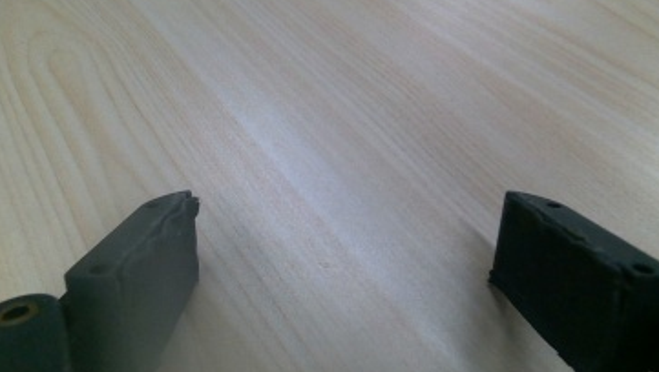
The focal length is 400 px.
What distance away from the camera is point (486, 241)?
10.7 centimetres

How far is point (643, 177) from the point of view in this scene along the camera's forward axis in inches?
4.68

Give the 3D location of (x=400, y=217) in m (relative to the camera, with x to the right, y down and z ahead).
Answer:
(0.019, 0.009, 0.110)

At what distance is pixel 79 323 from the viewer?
0.188 ft

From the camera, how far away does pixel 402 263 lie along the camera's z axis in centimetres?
10.3

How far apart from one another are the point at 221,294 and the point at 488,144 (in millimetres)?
89

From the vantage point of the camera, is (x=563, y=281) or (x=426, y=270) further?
(x=426, y=270)

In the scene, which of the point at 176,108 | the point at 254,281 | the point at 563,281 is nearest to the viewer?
the point at 563,281

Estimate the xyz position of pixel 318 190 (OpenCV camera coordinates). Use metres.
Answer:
(-0.003, 0.001, 0.113)

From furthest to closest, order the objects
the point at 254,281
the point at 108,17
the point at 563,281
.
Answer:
the point at 108,17
the point at 254,281
the point at 563,281

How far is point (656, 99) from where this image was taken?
13.5 cm

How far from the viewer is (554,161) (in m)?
0.121

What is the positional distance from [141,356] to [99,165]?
73 millimetres

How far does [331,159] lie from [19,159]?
0.311ft

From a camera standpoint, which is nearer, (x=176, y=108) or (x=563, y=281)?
(x=563, y=281)

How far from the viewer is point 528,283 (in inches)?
3.15

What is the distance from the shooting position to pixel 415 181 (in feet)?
0.380

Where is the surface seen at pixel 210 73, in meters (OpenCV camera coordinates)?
(-0.041, -0.038, 0.135)

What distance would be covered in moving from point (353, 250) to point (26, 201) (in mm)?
94

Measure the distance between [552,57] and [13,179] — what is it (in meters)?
0.180

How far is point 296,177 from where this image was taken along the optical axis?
0.377 feet
